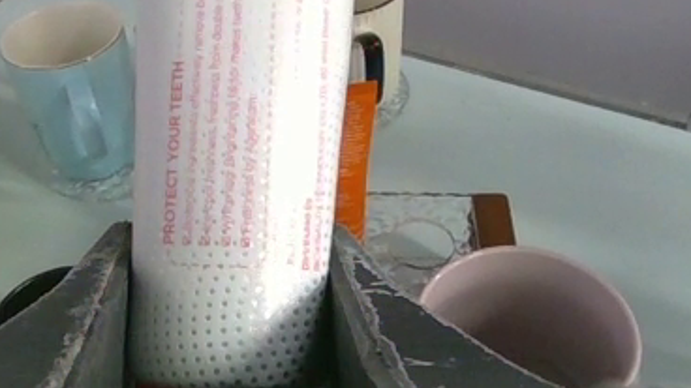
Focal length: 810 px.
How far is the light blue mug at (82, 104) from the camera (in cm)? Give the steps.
True size ≈ 12.6 cm
Opposite edges: (50, 6), (107, 176)
Apparent size = √((107 − 50)² + (176 − 6)²) = 179 px
Depth = focal length × true size / apparent size = 810 × 12.6 / 179 = 57.0 cm
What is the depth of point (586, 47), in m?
0.677
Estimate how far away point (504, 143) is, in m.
0.583
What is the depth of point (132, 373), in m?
0.117
